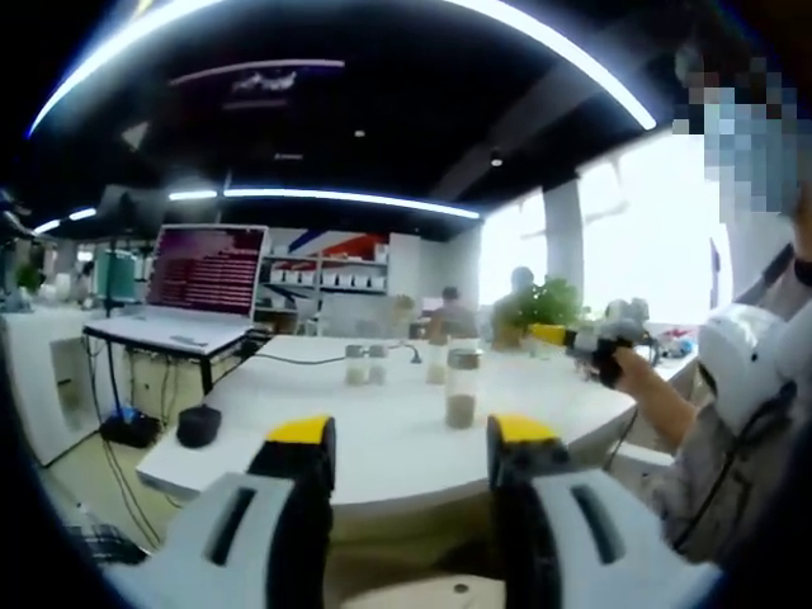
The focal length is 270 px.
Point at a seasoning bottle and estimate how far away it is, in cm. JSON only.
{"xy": [463, 360], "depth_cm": 39.0}
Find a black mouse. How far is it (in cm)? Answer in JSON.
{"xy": [204, 418], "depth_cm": 25.1}
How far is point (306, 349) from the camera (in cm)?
94.4
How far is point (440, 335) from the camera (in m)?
0.649
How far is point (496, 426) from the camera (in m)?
0.098
